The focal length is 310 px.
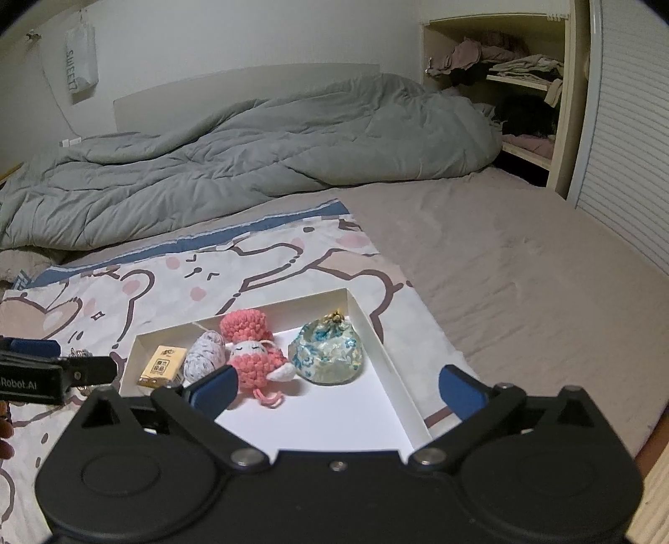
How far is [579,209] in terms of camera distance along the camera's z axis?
752 mm

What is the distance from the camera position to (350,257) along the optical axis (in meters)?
0.551

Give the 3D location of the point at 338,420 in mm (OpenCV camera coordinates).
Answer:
(-4, 142, 321)

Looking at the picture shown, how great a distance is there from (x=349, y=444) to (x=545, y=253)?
584 mm

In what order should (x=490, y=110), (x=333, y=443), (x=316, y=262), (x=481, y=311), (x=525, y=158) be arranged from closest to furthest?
(x=333, y=443) < (x=481, y=311) < (x=316, y=262) < (x=525, y=158) < (x=490, y=110)

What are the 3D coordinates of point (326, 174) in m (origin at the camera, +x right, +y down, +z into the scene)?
(-0.044, -0.332, 0.846)

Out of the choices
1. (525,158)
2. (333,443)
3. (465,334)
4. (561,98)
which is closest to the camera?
(333,443)

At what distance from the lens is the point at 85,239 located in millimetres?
650

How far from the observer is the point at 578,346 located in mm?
384

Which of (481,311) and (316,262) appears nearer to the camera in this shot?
(481,311)

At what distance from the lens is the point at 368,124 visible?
3.183 feet

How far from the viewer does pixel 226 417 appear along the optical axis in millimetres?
324

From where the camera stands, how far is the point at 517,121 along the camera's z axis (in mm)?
974

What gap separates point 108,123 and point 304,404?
1390mm

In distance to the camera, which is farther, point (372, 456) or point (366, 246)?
point (366, 246)

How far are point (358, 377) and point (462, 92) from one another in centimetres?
131.4

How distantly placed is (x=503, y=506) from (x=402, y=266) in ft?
1.797

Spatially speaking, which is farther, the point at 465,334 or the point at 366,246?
the point at 366,246

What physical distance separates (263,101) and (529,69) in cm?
99.9

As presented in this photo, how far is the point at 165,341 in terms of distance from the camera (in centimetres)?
38.8

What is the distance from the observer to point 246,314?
380mm

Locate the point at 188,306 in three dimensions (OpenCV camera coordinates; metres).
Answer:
(-0.265, 0.027, 0.491)

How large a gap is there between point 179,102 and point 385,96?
2.748 ft
